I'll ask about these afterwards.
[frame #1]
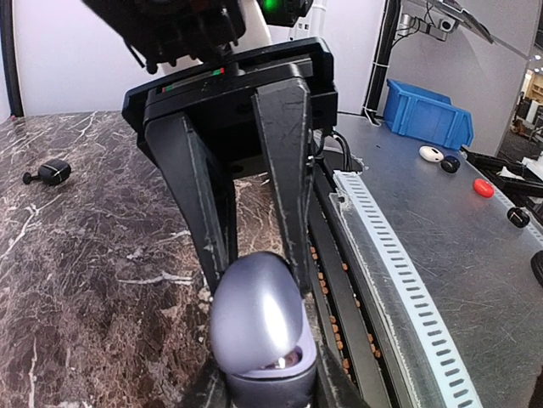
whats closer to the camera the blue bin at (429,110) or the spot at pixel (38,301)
the spot at pixel (38,301)
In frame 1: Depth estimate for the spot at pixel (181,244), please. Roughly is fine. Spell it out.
twenty-nine centimetres
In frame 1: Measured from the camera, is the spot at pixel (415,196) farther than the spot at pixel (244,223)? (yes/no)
yes
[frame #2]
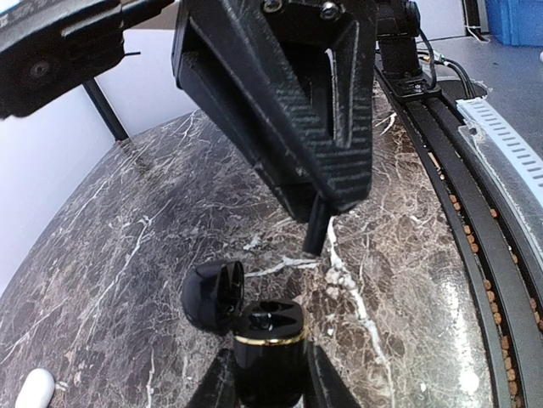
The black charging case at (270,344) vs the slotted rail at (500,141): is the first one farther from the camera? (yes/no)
no
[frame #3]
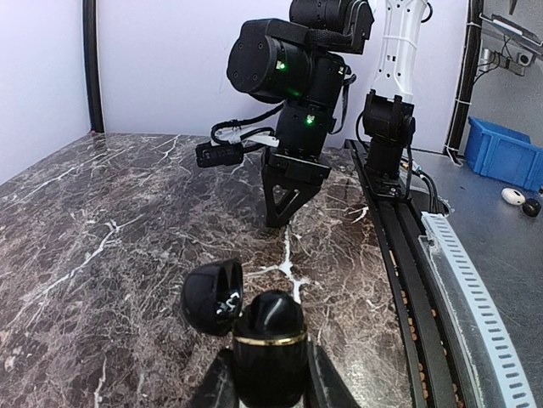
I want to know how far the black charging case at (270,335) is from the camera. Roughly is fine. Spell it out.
seven centimetres
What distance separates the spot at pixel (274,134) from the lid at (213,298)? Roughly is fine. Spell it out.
twenty-six centimetres
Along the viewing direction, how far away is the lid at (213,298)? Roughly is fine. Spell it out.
eight centimetres
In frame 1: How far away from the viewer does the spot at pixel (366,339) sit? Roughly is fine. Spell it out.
twenty-two centimetres
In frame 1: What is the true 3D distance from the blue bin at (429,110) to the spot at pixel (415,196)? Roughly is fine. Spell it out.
thirty-two centimetres
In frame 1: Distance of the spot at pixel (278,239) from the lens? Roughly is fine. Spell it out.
thirty-one centimetres
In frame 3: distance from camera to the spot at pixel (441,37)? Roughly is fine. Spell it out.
fifty-three centimetres
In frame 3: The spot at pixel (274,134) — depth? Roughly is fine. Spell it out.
thirty-one centimetres
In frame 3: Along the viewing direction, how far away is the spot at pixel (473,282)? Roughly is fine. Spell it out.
twenty-seven centimetres
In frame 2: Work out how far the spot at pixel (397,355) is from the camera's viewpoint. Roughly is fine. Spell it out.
fifteen centimetres
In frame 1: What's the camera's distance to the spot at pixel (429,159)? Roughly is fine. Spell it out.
fifty-four centimetres
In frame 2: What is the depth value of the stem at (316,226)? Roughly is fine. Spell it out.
eight centimetres
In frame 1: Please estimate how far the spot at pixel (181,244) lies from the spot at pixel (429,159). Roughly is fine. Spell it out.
fifty-two centimetres
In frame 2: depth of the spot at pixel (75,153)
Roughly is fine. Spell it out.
sixty-seven centimetres
